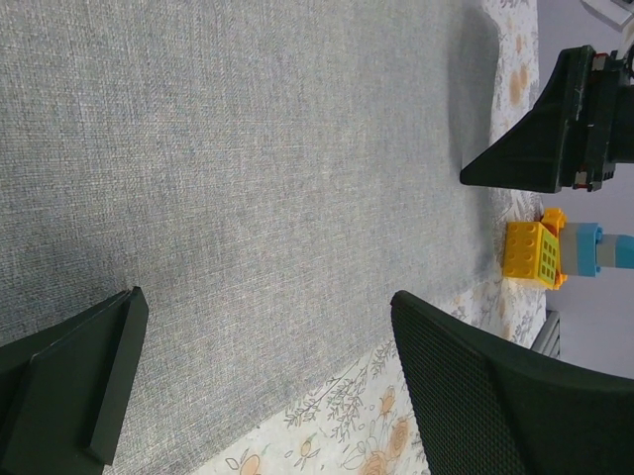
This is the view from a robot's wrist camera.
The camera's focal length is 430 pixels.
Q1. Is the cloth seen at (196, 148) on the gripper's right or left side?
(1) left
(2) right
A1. 1

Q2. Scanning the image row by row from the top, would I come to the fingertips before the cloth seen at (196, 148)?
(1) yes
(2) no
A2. 2

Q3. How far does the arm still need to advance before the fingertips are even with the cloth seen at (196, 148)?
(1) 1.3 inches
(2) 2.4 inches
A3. 2

